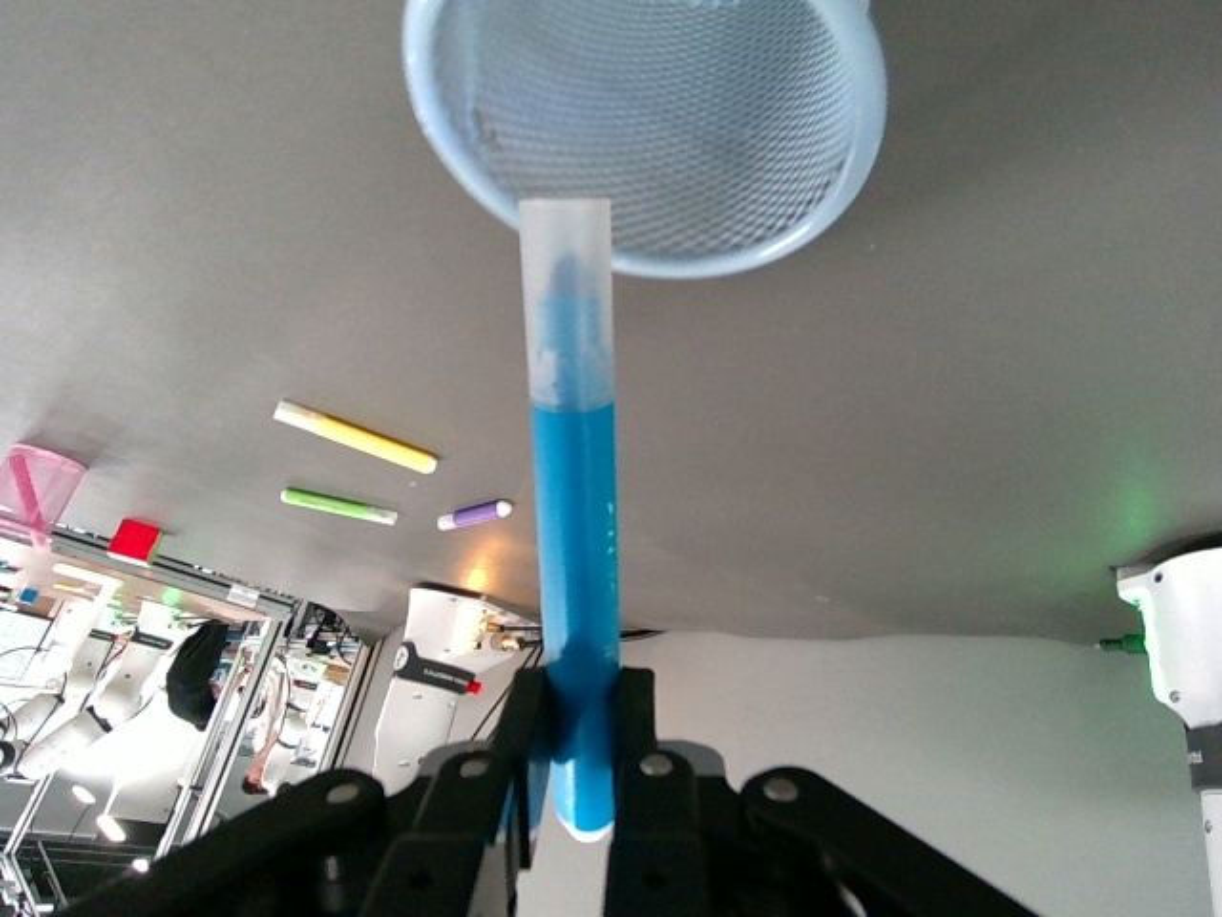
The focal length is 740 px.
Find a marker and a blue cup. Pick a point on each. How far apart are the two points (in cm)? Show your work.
Marker: pixel (571, 499), depth ≈ 14.3 cm
Blue cup: pixel (650, 136), depth ≈ 17.5 cm
Gap across the image ≈ 8.6 cm
Depth gap = 17.5 - 14.3 = 3.2 cm
Distance = sqrt(gap across the image^2 + depth gap^2) = sqrt(8.6^2 + 3.2^2) = 9.2 cm
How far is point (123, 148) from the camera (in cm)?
32.9
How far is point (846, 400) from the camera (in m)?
0.40
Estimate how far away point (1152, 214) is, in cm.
25.0
